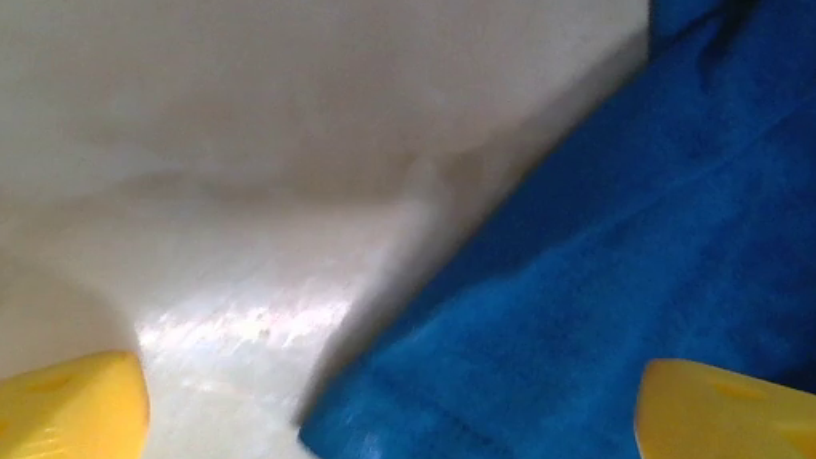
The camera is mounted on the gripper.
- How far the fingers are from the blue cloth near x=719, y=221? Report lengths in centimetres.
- ~9.1 centimeters
